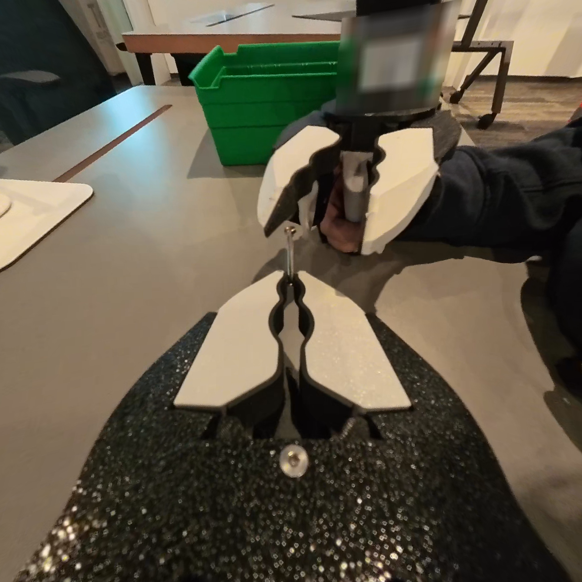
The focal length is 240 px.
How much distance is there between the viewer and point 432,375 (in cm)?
7.2

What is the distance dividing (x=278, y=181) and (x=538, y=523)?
20.9 cm

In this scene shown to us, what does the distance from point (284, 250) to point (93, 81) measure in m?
1.29

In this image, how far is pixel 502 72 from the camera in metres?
2.00

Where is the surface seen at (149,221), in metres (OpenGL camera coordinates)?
(-0.161, 0.079, -0.279)

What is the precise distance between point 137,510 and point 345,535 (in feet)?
0.12

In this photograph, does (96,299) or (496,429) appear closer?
(496,429)

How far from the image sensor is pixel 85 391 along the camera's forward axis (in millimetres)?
163

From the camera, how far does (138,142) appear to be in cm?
42.3

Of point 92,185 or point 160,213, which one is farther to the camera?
point 92,185

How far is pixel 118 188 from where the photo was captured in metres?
0.33

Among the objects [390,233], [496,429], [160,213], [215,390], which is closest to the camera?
[215,390]

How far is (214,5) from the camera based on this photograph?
2.83 m

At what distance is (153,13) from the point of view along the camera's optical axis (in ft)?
9.73

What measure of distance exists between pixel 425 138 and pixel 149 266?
23.8cm

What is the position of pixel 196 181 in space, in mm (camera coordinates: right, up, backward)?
(-130, 150, -335)

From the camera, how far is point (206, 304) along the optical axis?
20.6cm

